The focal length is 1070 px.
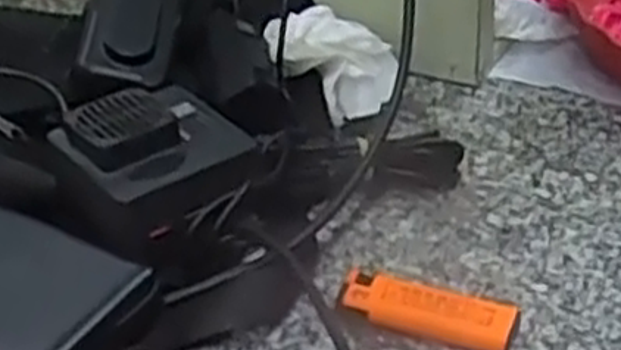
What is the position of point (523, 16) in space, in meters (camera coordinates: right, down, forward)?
(0.134, -0.100, 0.661)

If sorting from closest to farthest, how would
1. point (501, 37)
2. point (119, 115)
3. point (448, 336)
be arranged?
point (448, 336) < point (119, 115) < point (501, 37)

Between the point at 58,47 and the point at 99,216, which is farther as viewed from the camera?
the point at 58,47

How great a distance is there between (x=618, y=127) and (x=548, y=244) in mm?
115

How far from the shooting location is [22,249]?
0.50 metres

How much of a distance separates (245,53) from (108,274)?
0.16 meters

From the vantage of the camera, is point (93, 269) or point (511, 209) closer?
point (93, 269)

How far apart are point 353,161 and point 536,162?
0.11 meters

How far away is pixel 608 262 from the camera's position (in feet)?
1.67

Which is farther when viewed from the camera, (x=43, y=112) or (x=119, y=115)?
(x=43, y=112)

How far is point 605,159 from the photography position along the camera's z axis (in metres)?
0.57

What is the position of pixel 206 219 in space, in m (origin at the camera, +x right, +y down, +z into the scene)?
(-0.047, 0.020, 0.504)

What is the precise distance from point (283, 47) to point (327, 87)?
0.03 meters

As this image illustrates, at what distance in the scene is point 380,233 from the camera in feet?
1.76

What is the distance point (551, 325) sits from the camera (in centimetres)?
47.6

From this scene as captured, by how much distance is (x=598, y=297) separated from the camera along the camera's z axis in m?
0.49

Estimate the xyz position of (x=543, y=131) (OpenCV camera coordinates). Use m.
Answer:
(0.133, -0.025, 0.599)

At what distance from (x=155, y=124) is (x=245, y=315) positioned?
99 mm

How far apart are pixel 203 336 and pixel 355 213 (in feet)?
0.37

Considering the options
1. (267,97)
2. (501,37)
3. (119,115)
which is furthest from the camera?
(501,37)

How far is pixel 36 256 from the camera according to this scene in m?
0.49

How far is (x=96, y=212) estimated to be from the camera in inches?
20.07

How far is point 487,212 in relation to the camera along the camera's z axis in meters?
0.55
